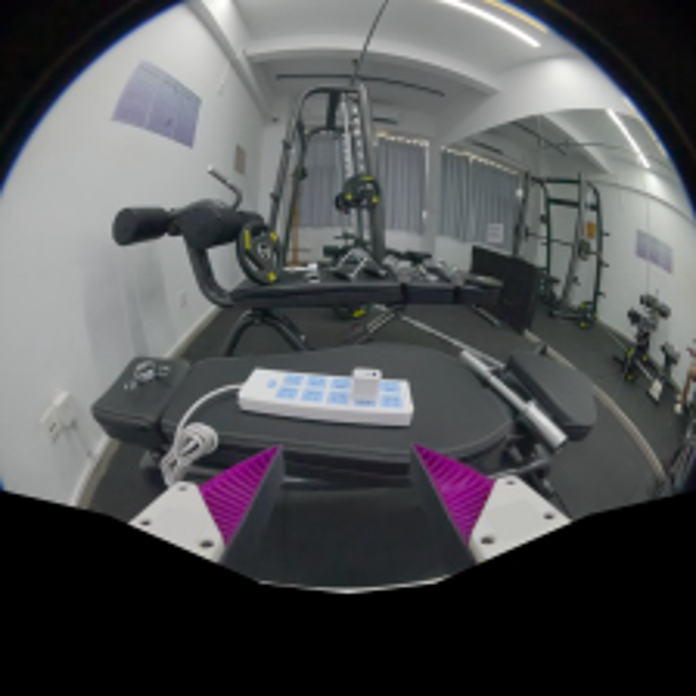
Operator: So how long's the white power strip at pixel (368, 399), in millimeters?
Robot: 290mm
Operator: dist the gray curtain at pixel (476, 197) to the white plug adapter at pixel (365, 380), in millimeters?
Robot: 5288mm
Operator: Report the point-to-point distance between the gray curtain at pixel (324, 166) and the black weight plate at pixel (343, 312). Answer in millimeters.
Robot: 3098mm
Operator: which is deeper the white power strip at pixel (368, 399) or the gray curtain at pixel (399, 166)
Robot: The gray curtain
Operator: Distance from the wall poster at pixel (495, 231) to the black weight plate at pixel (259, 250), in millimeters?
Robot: 2745mm
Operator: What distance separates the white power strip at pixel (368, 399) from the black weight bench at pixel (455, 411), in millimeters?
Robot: 170mm
